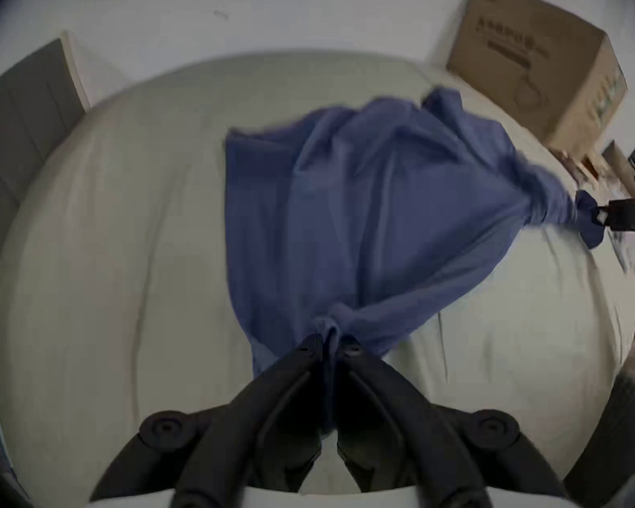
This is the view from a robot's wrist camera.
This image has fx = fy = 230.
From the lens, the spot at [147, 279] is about 158 mm away.
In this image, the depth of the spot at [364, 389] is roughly 69 mm.
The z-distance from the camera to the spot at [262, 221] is 188 mm.
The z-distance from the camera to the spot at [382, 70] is 488 mm.
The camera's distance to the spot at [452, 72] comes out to 668 mm.
